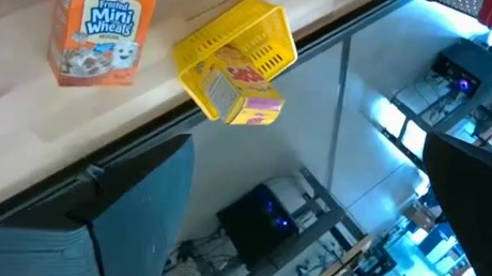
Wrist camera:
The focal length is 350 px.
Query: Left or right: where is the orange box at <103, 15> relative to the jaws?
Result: From the hand's current position, the orange box at <103, 15> is to the left.
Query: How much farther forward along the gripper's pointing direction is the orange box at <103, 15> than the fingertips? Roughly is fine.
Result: Along where the gripper points, the separation between its tips and the orange box at <103, 15> is 0.22 metres.
